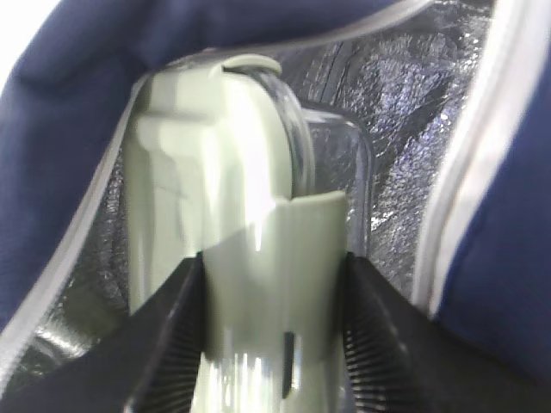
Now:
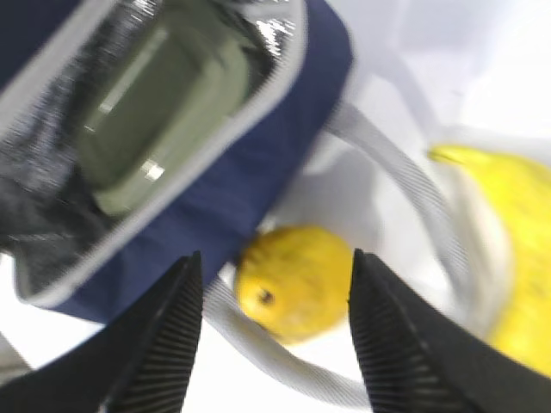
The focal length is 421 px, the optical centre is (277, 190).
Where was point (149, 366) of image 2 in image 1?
on the gripper
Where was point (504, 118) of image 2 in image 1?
out of view
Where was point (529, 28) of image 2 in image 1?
out of view
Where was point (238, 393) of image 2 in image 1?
out of view
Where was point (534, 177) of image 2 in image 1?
out of view
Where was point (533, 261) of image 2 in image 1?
out of view
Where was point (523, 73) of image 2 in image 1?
out of view
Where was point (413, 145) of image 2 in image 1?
out of view
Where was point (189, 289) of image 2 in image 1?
on the gripper
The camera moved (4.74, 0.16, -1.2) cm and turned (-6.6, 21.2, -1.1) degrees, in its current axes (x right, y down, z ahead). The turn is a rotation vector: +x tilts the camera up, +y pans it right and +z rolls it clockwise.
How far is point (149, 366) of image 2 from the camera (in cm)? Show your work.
Same point in image 1: it moves with the camera, so can't triangulate
Depth by eye ≈ 7.6 cm
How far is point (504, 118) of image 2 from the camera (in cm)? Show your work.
Same point in image 1: out of view, so can't triangulate
Depth by eye ≈ 21.7 cm
